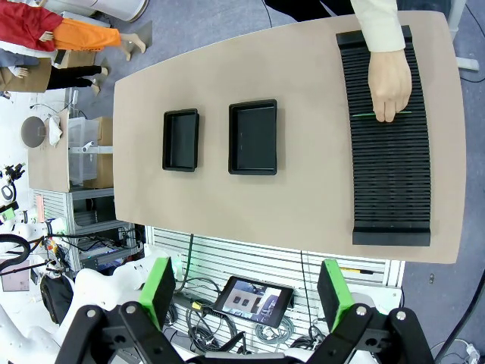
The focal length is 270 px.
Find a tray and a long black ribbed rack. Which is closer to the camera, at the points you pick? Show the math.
Tray: at (251, 119), depth ≈ 71.3 cm
Long black ribbed rack: at (389, 151), depth ≈ 52.7 cm
Compare the depths: 52.7 < 71.3
Answer: long black ribbed rack
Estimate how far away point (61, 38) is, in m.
1.609
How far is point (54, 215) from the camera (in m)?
1.824
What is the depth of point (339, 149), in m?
0.604
